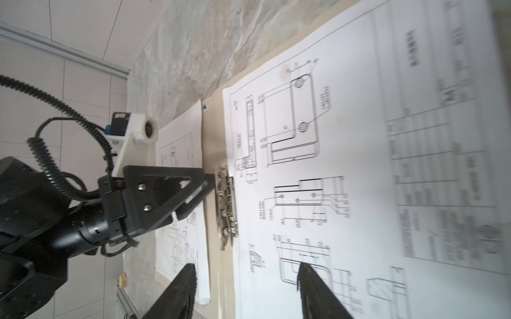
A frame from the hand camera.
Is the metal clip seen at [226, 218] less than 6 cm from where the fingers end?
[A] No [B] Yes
[A]
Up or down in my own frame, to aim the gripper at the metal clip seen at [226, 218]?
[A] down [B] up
[A]
